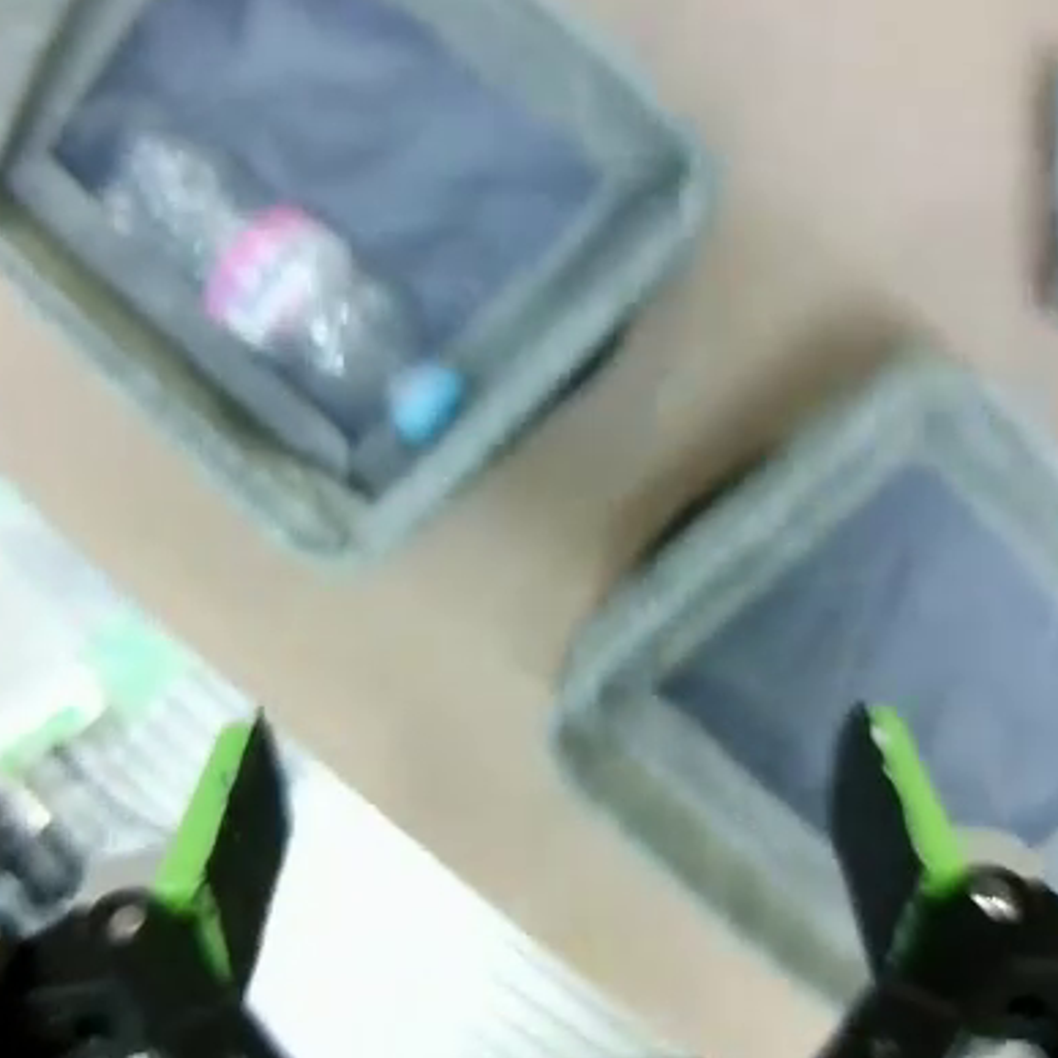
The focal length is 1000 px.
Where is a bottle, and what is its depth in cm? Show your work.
Pixel: (279, 279)
Endpoints: (243, 340), (329, 231)
Span in pixels = √((329 − 243)² + (340 − 231)²) = 139 px
Physical span ≈ 5.5 cm
Distance from the camera = focal length × physical span / span in pixels = 1000 × 5.5 / 139 = 39.6 cm
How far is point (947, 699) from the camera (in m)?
0.409
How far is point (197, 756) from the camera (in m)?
0.671
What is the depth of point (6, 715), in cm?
57.7
